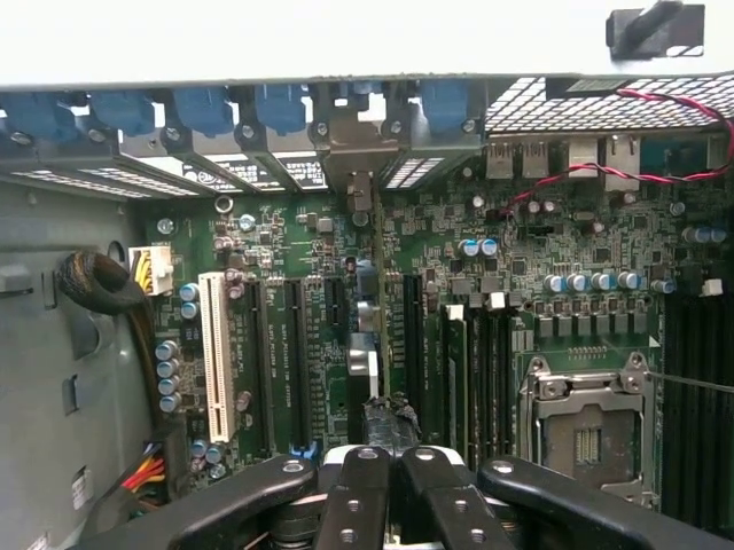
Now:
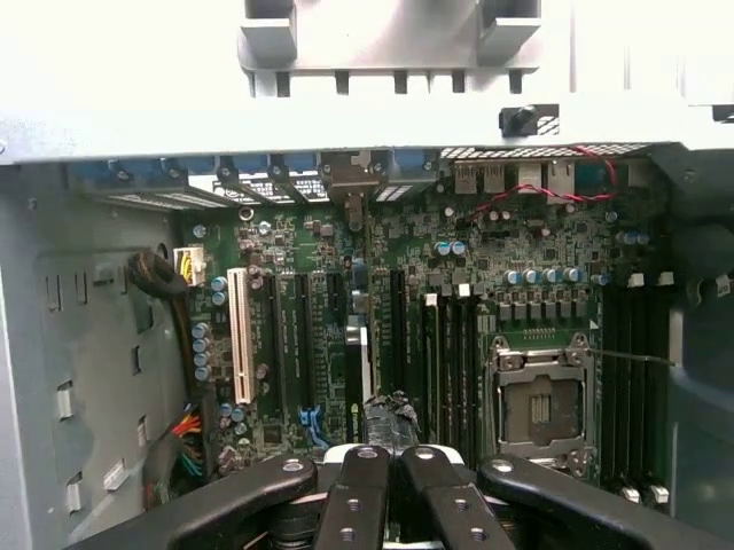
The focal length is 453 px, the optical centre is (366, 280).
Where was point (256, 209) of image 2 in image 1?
[236, 198]
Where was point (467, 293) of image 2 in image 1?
[501, 304]
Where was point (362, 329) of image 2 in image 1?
[371, 353]
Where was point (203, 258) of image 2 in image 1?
[170, 260]
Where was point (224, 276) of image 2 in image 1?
[195, 283]
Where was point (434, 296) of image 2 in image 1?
[459, 307]
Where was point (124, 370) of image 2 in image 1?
[53, 409]
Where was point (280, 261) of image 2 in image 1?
[266, 264]
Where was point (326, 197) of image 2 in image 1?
[324, 184]
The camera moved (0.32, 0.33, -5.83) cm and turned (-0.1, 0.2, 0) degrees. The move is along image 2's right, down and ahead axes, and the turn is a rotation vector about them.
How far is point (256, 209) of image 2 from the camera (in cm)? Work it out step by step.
In image 1: (236, 198)
Lens distortion: small
Without the rotation = (236, 198) rotated by (0.1, -0.2, 0) degrees = (234, 197)
Parallax in x = 234 - 256 = -22 px
Pixels from centre = 234 - 366 = -132 px
Depth = (focal length * move right - pixels from centre * move ahead) / parallax = (453 * 0.32 - (-132) * (-5.83)) / (-22) = (144.96 - 769.56) / (-22) = -624.6 / (-22) = 28.4 cm
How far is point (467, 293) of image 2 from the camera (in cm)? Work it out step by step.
In image 1: (501, 304)
Lens distortion: small
Without the rotation = (501, 304) rotated by (0.1, -0.2, 0) degrees = (499, 303)
Parallax in x = 499 - 467 = 32 px
Pixels from centre = 499 - 366 = 133 px
Depth = (focal length * move right - pixels from centre * move ahead) / parallax = (453 * 0.32 - 133 * (-5.83)) / 32 = (144.96 - (-775.39)) / 32 = 920.35 / 32 = 28.8 cm
